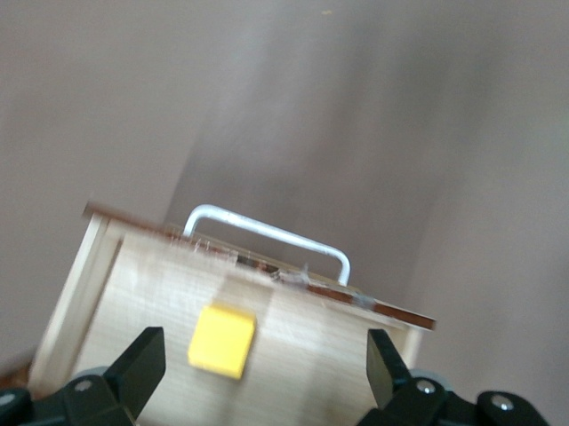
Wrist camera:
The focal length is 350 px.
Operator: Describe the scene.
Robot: An open wooden drawer with a metal bar handle sits against a plain grey-brown background. A yellow block lies inside it. Two dark gripper fingers reach in from the bottom corners of the view.
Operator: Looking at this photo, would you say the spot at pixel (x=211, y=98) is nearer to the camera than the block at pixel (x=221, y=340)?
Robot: nope
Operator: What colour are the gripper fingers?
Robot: The gripper fingers are black.
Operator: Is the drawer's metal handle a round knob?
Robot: No, it's a bar handle.
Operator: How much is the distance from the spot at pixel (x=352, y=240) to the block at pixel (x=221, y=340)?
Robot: roughly 241 mm
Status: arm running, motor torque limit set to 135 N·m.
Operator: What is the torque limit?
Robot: The torque limit is 135 N·m.
